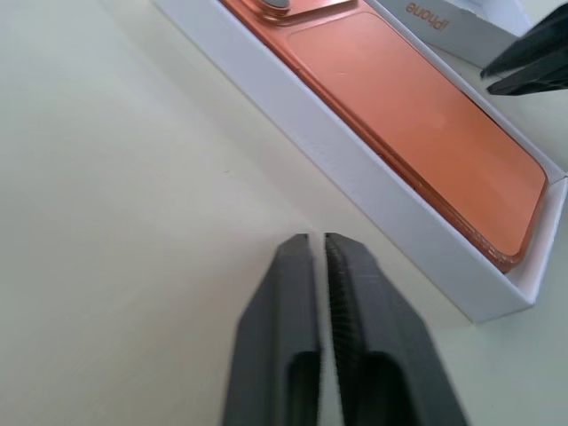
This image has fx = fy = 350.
- lens-to-surface at x=280, y=35 distance: 0.119m.
- the surface at x=498, y=61 z distance from camera: 0.171m.
- the surface at x=423, y=266 or the surface at x=375, y=282 farther away: The surface at x=423, y=266.
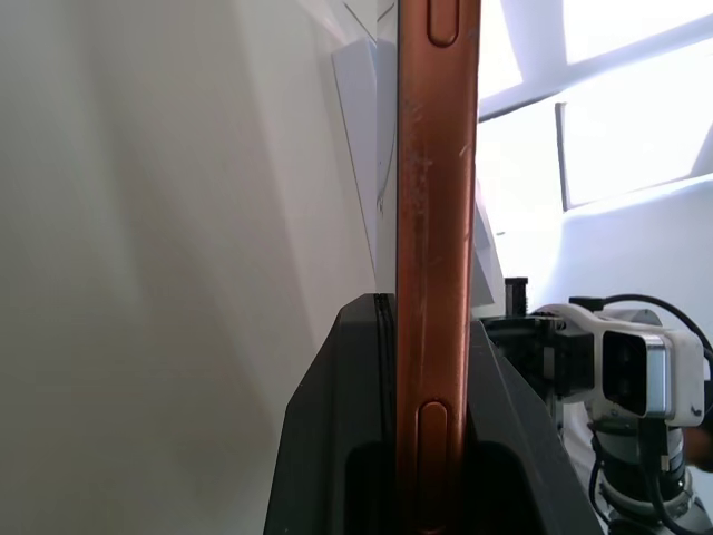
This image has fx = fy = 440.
- lens-to-surface at x=221, y=330 distance: 0.119m.
- the surface at x=344, y=239 z distance from camera: 0.212m.
- the surface at x=269, y=223 or the surface at x=334, y=107 farther away: The surface at x=334, y=107.
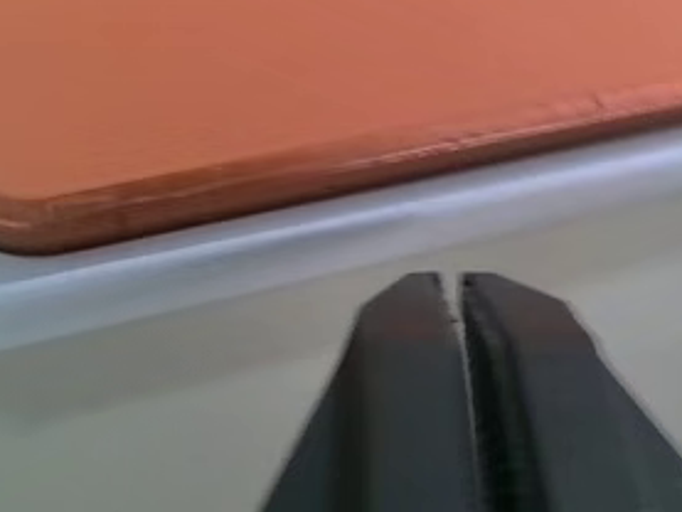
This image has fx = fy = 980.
- lens-to-surface at x=547, y=308 distance: 0.083m.
- the surface at x=171, y=382 z distance from camera: 0.123m.
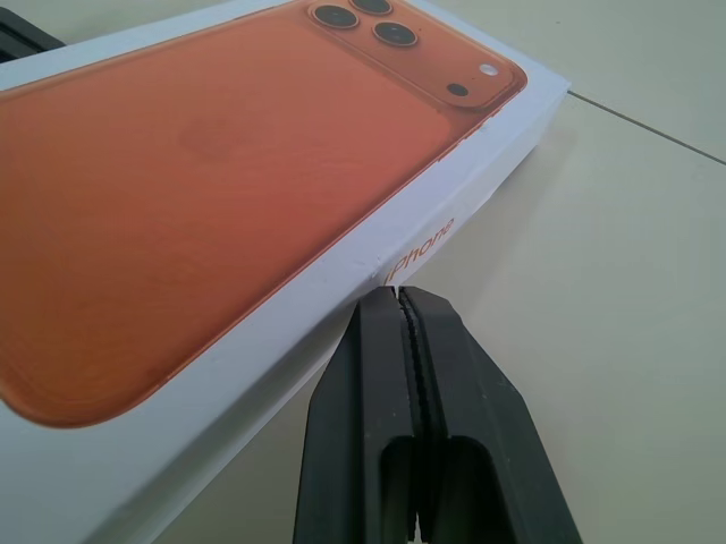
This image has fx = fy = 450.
- lens-to-surface at x=391, y=325 distance: 0.076m.
- the surface at x=245, y=447 z distance from camera: 0.097m.
